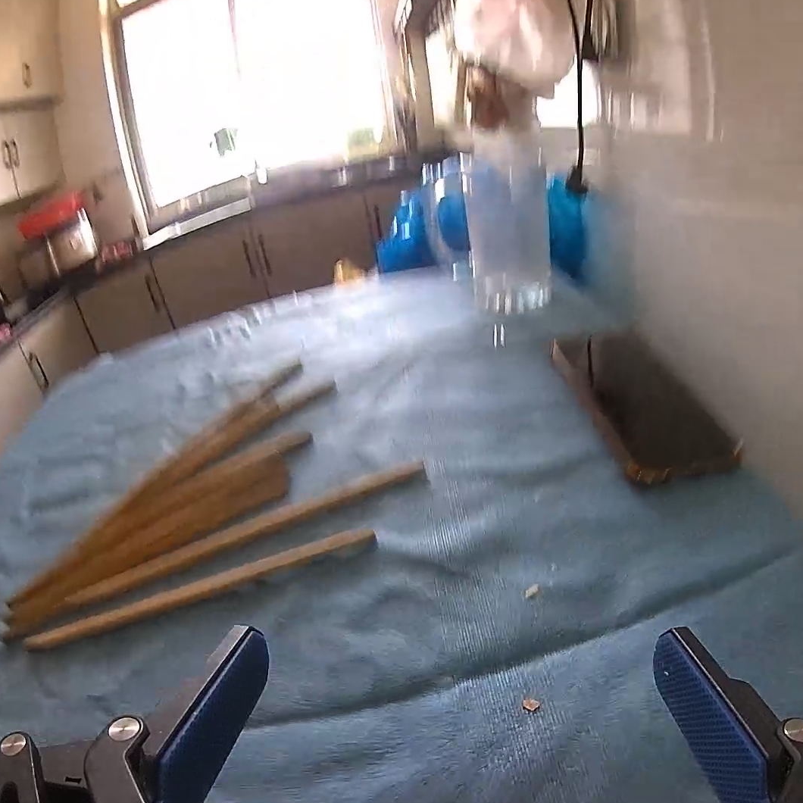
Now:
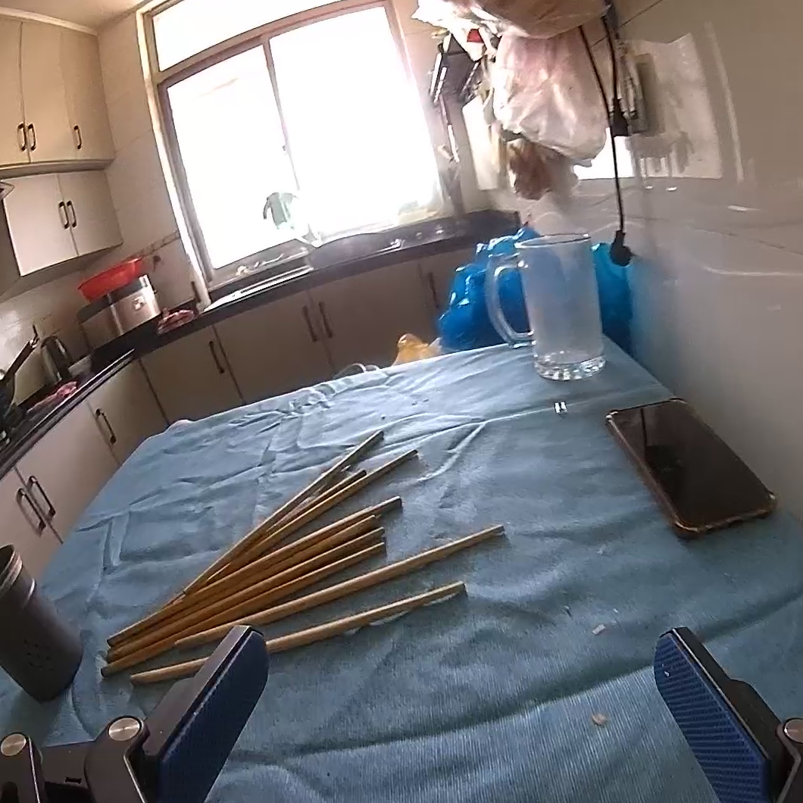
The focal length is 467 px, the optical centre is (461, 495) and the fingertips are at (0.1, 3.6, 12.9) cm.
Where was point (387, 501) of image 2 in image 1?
[297, 437]
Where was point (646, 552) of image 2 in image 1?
[591, 501]
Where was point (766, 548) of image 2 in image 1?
[732, 503]
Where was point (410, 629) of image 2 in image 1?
[307, 585]
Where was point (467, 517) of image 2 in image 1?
[383, 455]
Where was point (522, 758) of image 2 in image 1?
[436, 751]
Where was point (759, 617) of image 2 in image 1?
[725, 583]
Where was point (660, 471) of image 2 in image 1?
[610, 409]
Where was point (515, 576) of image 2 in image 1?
[434, 524]
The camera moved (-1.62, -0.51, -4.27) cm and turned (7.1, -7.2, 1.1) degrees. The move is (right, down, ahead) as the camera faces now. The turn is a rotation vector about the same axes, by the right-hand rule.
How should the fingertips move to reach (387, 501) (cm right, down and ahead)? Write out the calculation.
Match in image 1: (297, 437)
Lens distortion: too large to triangulate
Depth by eye ≈ 35.8 cm
Right of the camera = (x - centre x) · depth / focal length = (387 - 461) · 35.8 / 467 = -5.7 cm
Down from the camera = (y - centre y) · depth / focal length = (501 - 495) · 35.8 / 467 = 0.5 cm
From the fingertips = (right, down, depth) - fingertips = (-5.7, 0.5, 35.8) - (0.1, 3.6, 12.9) = (-5.8, -3.1, 22.9) cm
Between the fingers? no
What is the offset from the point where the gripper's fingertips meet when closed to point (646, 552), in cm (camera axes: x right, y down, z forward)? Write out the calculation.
Match in image 1: (591, 501)
Lens distortion: too large to triangulate
Depth by eye ≈ 26.6 cm
Right of the camera ≈ 11.2 cm
Down from the camera ≈ 3.5 cm
From the fingertips = (right, down, depth) - fingertips = (11.2, 3.5, 26.6) - (0.1, 3.6, 12.9) = (11.1, -0.1, 13.7) cm
Between the fingers? no
